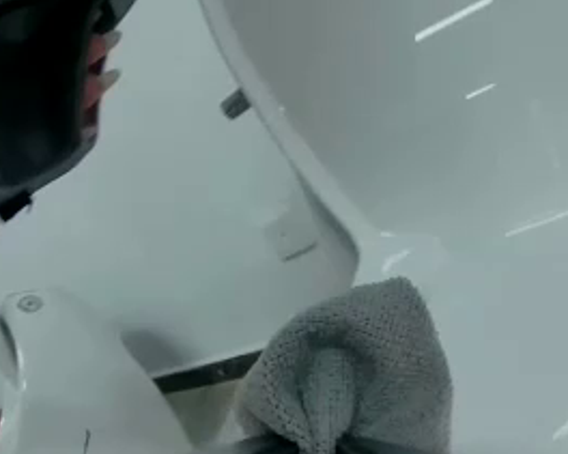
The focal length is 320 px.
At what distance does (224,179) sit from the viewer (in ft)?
2.159

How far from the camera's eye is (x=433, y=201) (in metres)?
0.178

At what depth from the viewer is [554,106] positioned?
0.134 metres

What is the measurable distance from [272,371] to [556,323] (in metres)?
0.114

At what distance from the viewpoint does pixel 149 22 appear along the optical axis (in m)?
0.565

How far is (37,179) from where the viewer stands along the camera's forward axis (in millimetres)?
133

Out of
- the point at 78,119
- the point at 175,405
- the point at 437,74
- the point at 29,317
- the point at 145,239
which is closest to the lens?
the point at 78,119

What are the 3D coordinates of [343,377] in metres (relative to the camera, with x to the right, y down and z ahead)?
(0.019, 0.050, 0.099)

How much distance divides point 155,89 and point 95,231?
16.83 inches

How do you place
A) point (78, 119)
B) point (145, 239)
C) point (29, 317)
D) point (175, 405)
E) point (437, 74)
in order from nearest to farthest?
point (78, 119) → point (437, 74) → point (29, 317) → point (145, 239) → point (175, 405)

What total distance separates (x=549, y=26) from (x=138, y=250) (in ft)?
2.844

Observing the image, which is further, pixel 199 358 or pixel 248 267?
pixel 199 358

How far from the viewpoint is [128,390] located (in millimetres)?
674

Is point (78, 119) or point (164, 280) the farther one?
point (164, 280)

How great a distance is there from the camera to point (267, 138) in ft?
1.960

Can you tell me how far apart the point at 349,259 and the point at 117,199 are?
0.711m

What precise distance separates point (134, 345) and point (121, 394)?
1.240ft

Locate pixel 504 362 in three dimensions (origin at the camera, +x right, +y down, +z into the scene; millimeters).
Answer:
(87, 52, 104)

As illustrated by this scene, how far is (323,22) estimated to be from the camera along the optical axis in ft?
0.593

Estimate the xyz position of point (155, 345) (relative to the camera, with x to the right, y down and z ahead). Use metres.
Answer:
(-0.418, 0.369, 0.975)

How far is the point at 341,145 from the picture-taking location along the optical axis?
196mm

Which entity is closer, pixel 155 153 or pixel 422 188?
pixel 422 188

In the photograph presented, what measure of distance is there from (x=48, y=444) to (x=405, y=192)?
78.0cm
